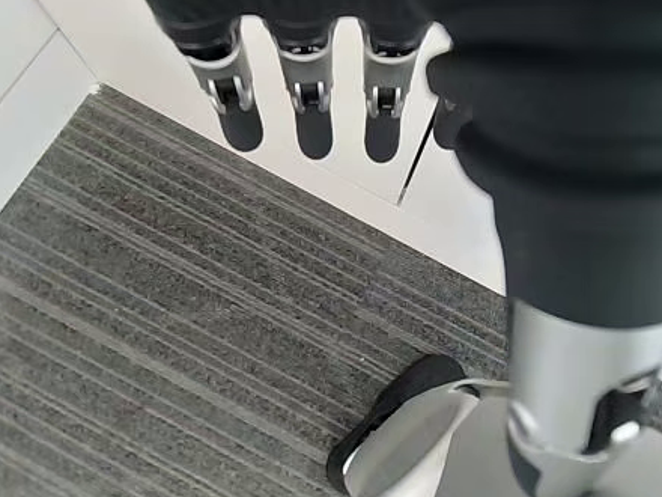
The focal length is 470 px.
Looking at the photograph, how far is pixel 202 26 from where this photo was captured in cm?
9.1

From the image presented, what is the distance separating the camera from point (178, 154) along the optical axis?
0.597m

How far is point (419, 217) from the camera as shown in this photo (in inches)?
18.23

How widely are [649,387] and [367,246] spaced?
19.69 inches

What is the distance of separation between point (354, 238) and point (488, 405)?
1.344ft

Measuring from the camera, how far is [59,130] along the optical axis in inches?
23.78

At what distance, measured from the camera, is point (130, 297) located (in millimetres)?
553

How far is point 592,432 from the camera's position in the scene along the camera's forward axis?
0.207ft

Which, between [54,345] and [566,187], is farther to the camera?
[54,345]

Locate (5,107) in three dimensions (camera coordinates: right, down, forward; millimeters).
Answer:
(-331, -143, 528)

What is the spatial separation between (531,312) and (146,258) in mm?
558

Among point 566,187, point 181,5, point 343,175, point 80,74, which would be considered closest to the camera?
point 566,187

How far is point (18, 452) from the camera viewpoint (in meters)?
0.517

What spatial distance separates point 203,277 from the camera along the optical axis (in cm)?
55.6

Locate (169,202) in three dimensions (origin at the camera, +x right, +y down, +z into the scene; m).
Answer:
(-0.188, -0.053, 0.582)

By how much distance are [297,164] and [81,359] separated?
316 mm

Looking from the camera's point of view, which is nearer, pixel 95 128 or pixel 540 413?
pixel 540 413

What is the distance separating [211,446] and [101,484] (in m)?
0.115

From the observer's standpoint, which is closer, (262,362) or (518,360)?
(518,360)

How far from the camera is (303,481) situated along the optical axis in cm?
49.5

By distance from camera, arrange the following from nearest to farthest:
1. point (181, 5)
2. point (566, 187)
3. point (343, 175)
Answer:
point (566, 187)
point (181, 5)
point (343, 175)

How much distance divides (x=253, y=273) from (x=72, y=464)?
271 millimetres

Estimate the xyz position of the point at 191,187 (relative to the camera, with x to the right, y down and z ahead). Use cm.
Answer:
(-16.4, -7.2, 58.5)
